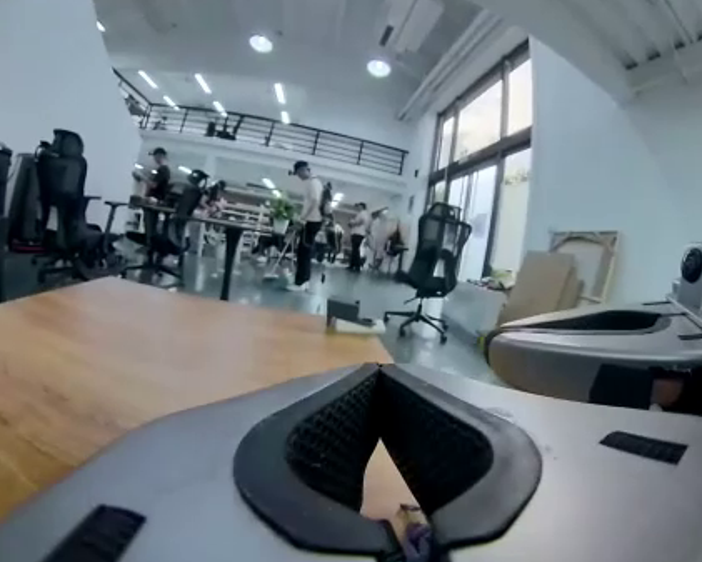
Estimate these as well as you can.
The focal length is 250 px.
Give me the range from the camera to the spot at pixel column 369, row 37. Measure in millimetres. 3458
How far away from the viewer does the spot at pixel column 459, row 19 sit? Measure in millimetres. 2630
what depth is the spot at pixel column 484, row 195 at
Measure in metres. 3.651
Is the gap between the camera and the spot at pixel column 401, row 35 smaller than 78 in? No.
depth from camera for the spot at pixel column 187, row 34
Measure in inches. 124.3
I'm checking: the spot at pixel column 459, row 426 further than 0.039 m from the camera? Yes.
